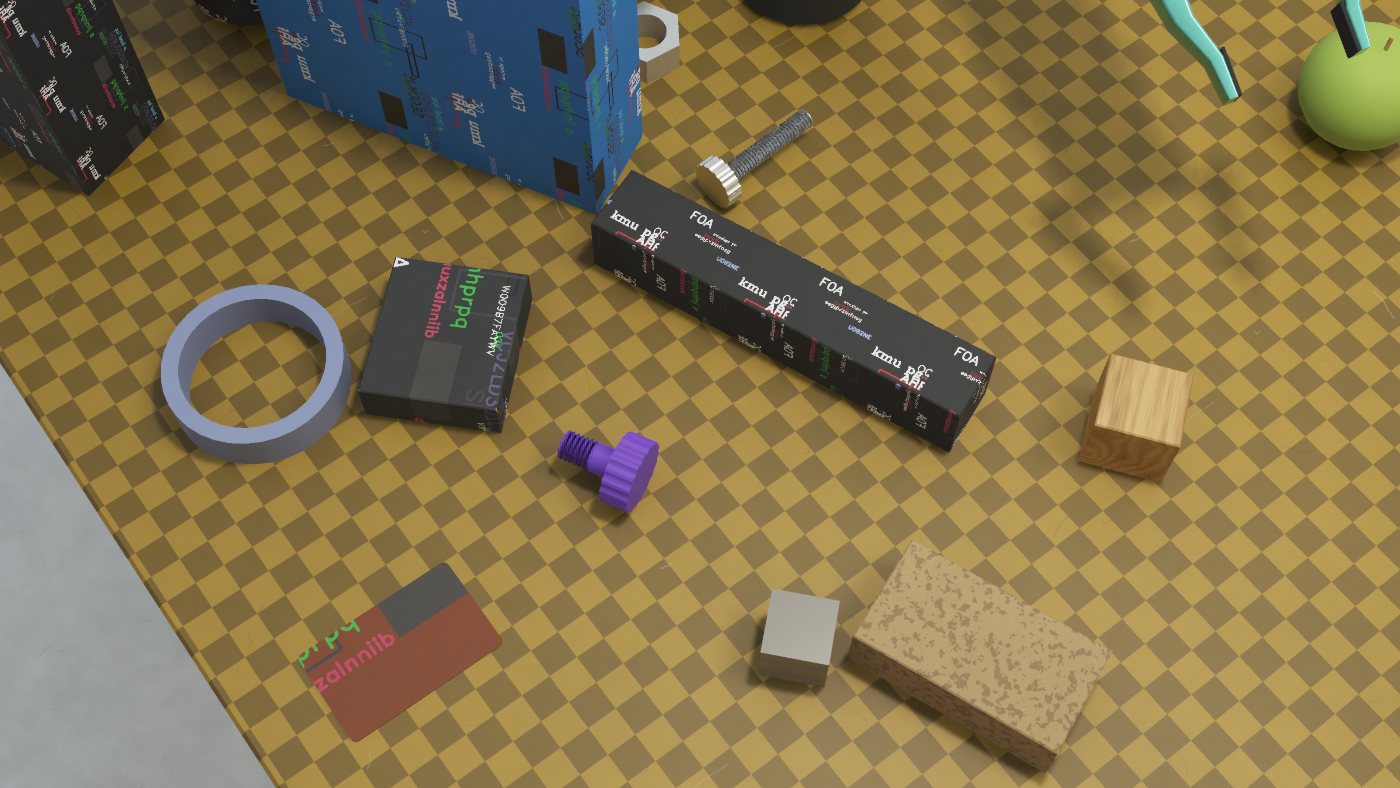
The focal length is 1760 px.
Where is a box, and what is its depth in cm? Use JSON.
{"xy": [792, 310], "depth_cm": 90.5}
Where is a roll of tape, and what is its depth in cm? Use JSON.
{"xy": [233, 317], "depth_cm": 93.7}
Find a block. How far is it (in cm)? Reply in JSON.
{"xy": [1136, 418], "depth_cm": 87.6}
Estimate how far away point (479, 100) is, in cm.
93.3
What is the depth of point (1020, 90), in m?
1.023
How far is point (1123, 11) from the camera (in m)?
1.050
